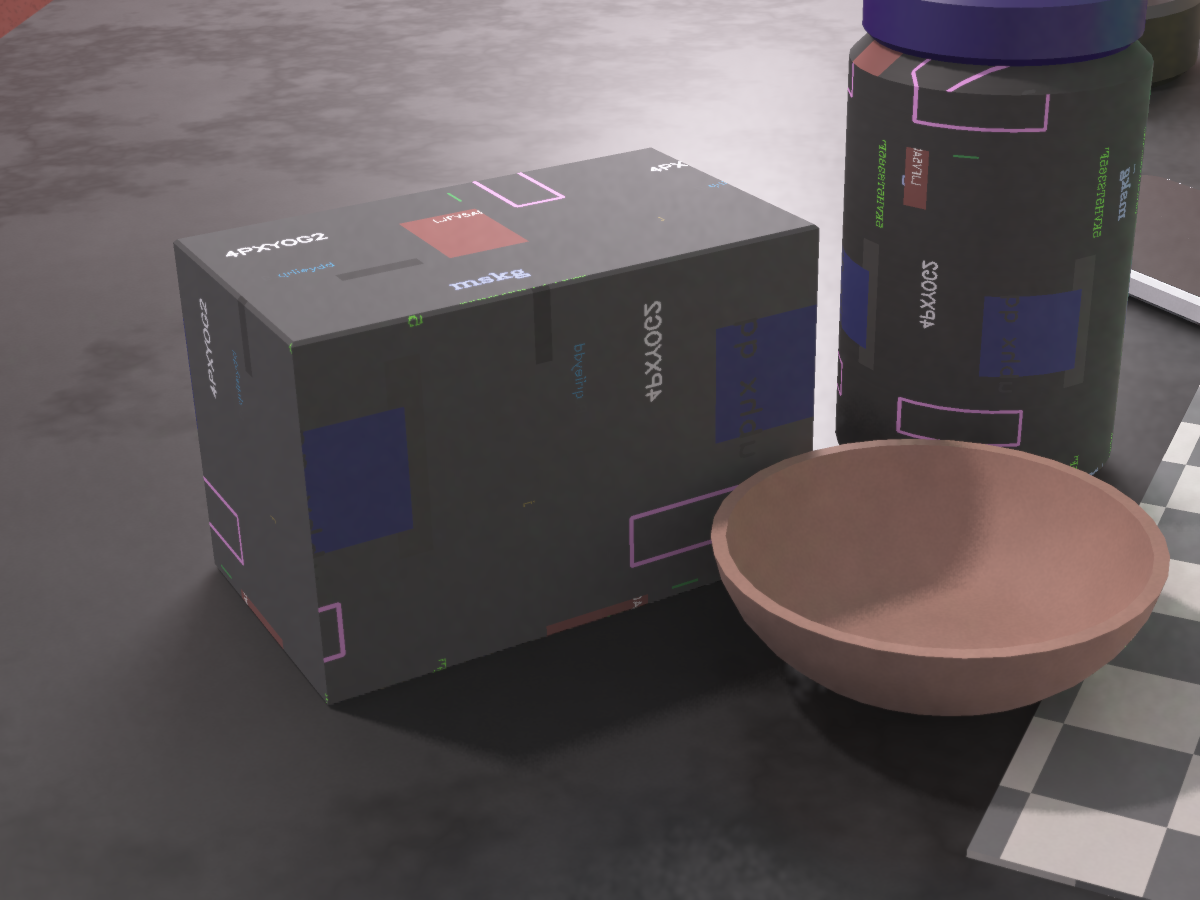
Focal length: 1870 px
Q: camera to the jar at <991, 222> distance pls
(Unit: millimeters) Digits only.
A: 411
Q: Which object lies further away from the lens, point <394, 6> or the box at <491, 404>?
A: point <394, 6>
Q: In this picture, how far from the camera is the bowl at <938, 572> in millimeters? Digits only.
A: 408
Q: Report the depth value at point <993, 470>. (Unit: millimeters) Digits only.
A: 409
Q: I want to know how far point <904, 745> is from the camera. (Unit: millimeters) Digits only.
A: 362
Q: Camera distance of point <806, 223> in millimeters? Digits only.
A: 396
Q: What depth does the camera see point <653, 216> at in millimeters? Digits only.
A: 402
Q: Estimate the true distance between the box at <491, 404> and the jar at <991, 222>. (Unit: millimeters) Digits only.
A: 122
